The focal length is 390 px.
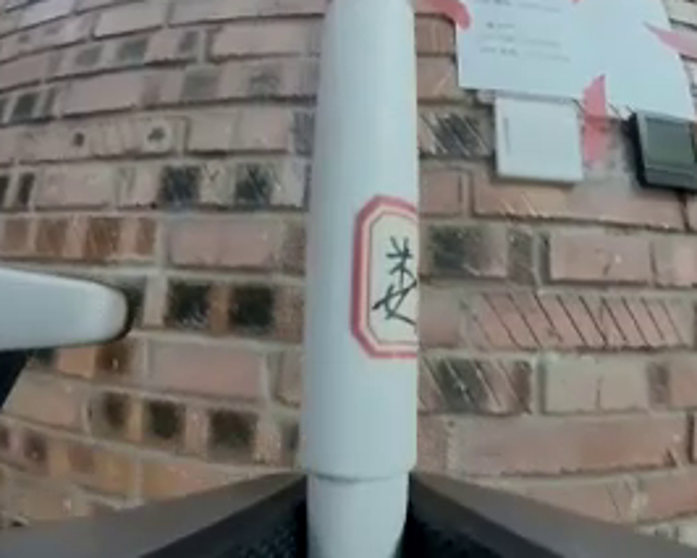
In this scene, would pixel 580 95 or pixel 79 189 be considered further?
pixel 79 189

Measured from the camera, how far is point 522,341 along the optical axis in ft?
1.114

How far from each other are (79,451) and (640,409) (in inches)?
22.39

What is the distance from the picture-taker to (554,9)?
1.278 feet

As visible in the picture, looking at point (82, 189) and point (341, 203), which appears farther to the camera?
point (82, 189)

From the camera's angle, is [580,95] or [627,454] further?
[580,95]

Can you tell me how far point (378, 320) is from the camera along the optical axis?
0.283 ft

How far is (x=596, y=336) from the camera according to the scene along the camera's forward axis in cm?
33.4

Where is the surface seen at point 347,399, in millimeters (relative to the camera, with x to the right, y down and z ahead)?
(0, 26, 85)

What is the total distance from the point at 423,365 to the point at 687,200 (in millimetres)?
340

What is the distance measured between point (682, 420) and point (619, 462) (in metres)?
0.083

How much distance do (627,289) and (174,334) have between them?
44.3cm

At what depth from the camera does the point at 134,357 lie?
365 millimetres

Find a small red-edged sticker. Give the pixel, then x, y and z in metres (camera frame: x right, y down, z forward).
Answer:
[389, 276], at (0.009, -0.001, 0.088)

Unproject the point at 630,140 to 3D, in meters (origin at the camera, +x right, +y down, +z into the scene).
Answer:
(0.302, -0.150, 0.359)

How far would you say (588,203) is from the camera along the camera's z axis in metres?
0.353

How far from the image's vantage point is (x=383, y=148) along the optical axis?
89 millimetres

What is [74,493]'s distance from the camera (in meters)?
0.347
